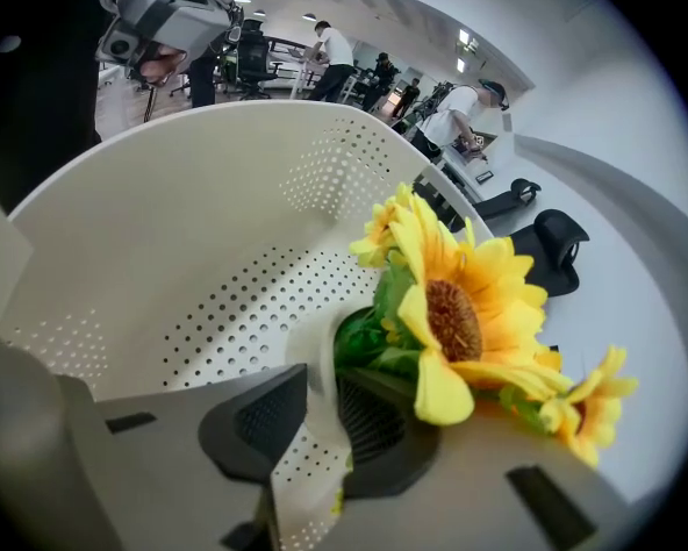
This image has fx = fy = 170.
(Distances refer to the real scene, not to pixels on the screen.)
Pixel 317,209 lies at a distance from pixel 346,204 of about 3.9 cm.
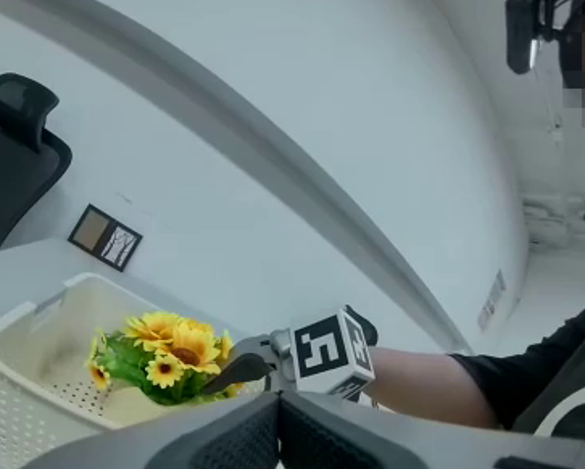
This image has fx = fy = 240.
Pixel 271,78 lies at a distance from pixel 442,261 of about 128.1 cm.
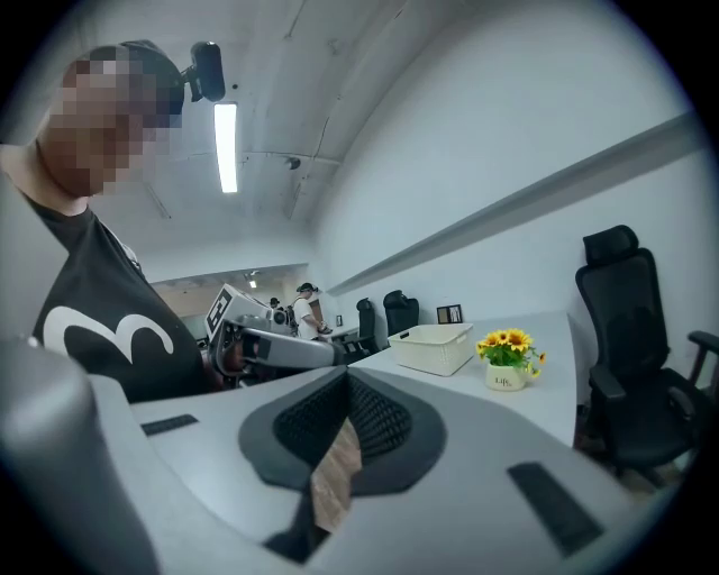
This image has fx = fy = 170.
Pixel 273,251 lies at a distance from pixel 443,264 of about 273.2 cm.
